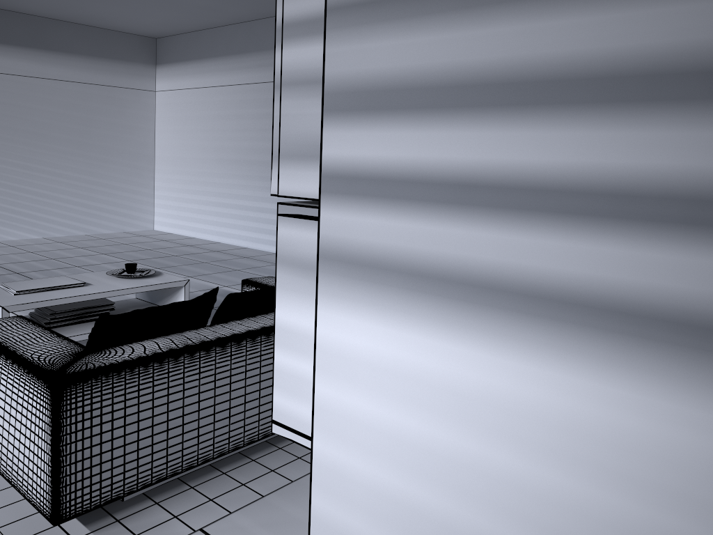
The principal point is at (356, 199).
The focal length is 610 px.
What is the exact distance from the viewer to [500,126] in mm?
580

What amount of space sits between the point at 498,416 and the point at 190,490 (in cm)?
208

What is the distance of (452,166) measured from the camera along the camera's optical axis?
62 cm

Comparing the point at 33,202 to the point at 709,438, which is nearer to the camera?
the point at 709,438

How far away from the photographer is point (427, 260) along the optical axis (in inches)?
25.1

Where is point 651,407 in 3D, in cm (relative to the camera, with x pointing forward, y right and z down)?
(50, 24, 17)

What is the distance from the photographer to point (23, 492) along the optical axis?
6.89ft

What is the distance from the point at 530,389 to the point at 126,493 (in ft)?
6.61

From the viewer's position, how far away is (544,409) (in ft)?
1.83

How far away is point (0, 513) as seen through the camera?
2.13 m

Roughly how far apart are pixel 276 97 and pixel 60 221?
8771mm

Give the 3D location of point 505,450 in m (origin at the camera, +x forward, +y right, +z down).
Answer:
(0.59, 0.14, 0.24)

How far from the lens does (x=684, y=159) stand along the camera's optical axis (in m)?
0.48

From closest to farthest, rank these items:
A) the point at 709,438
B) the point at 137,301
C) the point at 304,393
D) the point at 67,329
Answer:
the point at 709,438
the point at 304,393
the point at 67,329
the point at 137,301

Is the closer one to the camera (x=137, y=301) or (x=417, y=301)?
(x=417, y=301)

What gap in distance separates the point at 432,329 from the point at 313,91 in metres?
0.50

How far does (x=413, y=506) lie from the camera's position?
0.66 meters

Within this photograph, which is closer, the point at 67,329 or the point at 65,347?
the point at 65,347

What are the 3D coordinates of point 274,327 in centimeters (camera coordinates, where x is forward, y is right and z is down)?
(108, -14, 23)

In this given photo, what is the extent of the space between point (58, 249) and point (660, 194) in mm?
8295

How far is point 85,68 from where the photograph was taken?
893cm

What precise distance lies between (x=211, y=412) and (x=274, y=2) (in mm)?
5750

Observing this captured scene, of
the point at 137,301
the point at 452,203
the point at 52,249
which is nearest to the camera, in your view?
the point at 452,203
